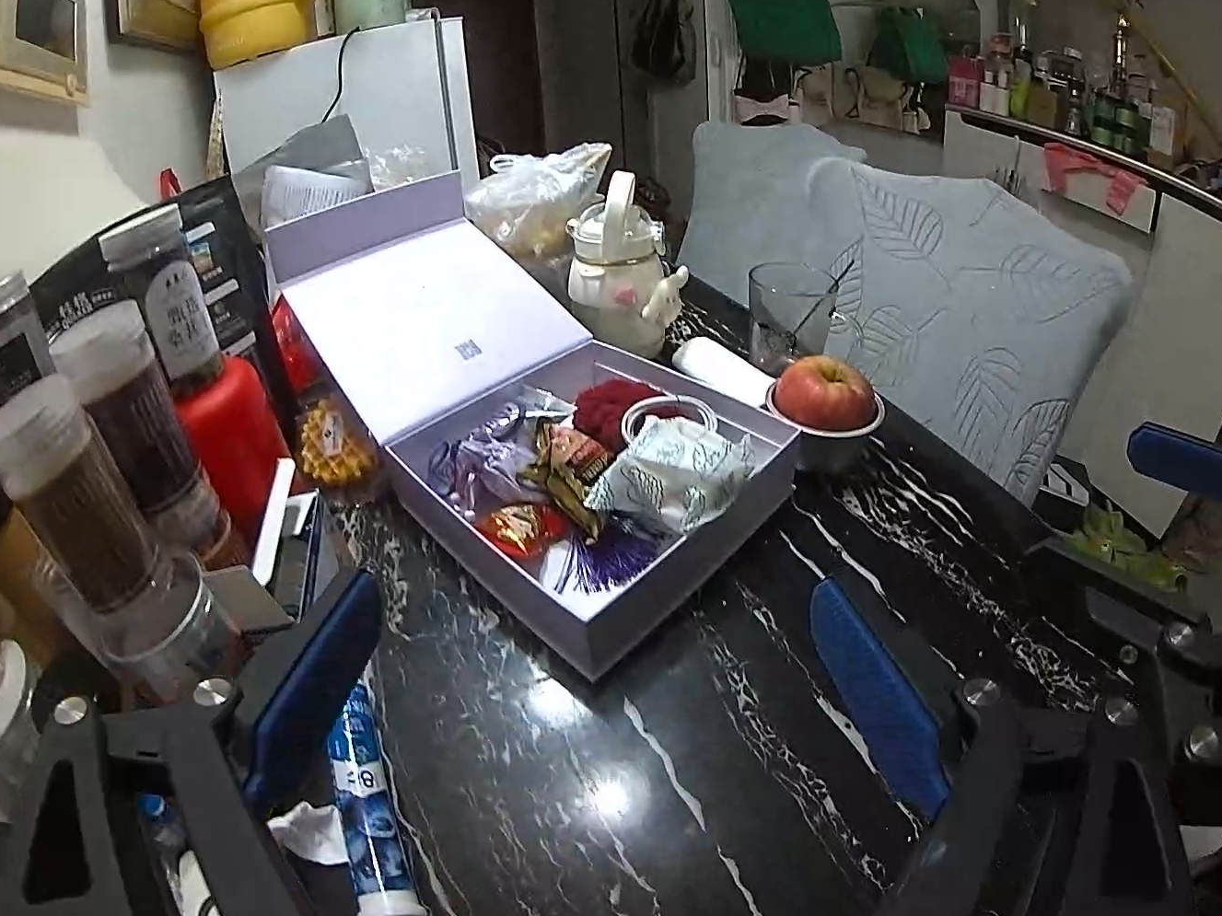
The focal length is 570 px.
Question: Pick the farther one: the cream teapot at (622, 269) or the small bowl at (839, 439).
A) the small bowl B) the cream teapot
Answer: B

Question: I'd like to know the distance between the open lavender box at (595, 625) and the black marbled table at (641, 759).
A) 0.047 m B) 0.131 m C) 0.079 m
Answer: C

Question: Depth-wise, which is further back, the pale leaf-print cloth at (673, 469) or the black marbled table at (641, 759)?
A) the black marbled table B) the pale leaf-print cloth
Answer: B

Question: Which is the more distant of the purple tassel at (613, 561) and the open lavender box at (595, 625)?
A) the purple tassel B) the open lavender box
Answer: A

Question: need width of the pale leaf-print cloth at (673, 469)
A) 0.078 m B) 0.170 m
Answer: A

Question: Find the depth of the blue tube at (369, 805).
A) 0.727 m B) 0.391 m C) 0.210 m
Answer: C

